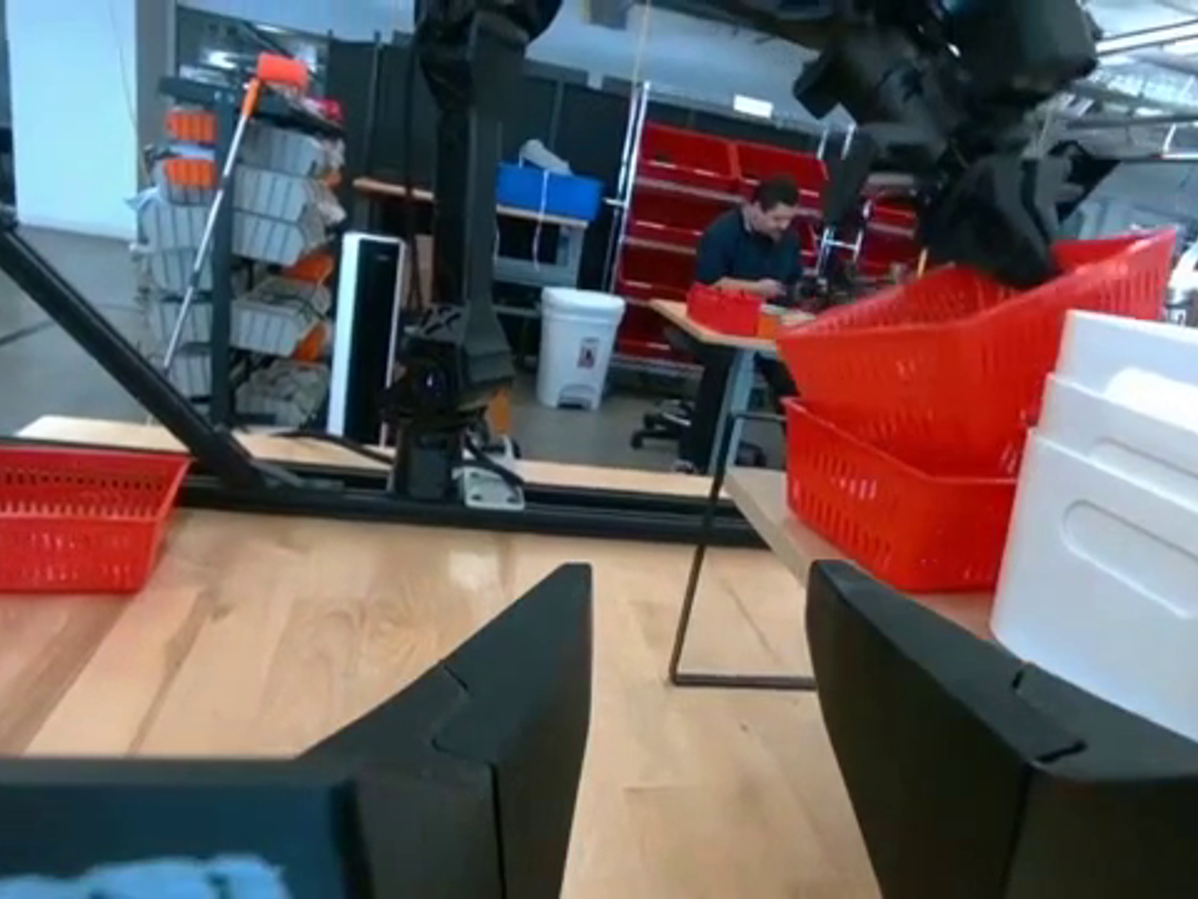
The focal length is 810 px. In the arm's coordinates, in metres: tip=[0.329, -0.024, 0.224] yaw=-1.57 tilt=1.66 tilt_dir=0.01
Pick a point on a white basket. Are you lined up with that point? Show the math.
White basket: pixel (1169, 610)
Spot straight below the gripper: below the picture
Gap right in the picture ~ 0.147 m
Gap up in the picture ~ 0.101 m
Picture right, in the arm's axes = (cos(yaw), sin(yaw)) = (cos(-1.57), sin(-1.57)) = (0.001, -1.000)
Picture up, in the arm's axes = (-sin(yaw), cos(yaw)) = (1.000, 0.001)
Move = gap right * picture right + gap up * picture up = 0.147 * (0.001, -1.000) + 0.101 * (1.000, 0.001) = (0.101, -0.147) m
Goal = tip + move = (0.329, -0.024) + (0.101, -0.147) = (0.430, -0.171) m
Length of the move = sqrt(0.101**2 + (-0.147)**2) = 0.178 m
Lined up (within 0.02 m)? 0.178 >= 0.02, so no
